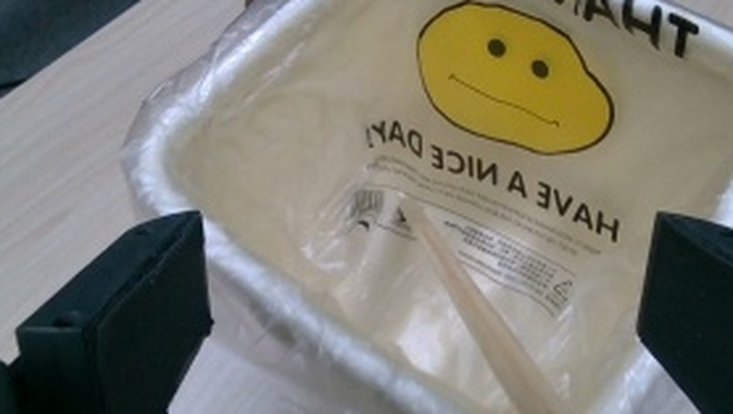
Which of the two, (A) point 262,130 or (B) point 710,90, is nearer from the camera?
(B) point 710,90

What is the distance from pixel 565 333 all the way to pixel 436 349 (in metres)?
0.063

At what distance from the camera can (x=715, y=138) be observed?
20.0 cm

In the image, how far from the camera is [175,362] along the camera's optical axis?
0.086 metres

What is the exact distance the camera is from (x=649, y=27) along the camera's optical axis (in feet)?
0.635

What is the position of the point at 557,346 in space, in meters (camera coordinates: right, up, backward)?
(0.092, -0.067, -0.273)

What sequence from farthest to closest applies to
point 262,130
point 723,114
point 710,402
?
point 262,130 → point 723,114 → point 710,402

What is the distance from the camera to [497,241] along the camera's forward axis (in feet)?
0.988

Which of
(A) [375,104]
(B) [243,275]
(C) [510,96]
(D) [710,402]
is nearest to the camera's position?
(D) [710,402]

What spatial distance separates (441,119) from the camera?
283 mm

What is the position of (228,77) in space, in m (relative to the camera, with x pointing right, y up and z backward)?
(-0.044, 0.041, -0.185)

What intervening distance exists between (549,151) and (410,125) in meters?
0.071

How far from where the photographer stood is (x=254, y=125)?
22.1 centimetres

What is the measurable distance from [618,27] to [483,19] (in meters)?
0.057

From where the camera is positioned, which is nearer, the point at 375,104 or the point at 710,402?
the point at 710,402

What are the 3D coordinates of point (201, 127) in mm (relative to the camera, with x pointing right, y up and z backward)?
(-52, 25, -181)

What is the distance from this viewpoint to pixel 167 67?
399 mm

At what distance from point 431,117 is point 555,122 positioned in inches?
2.42

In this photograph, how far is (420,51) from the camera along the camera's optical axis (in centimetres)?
26.5

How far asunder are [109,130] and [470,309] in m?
0.256

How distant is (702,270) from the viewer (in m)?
0.083

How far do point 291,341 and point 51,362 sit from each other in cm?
8.4

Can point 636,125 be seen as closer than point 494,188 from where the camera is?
Yes
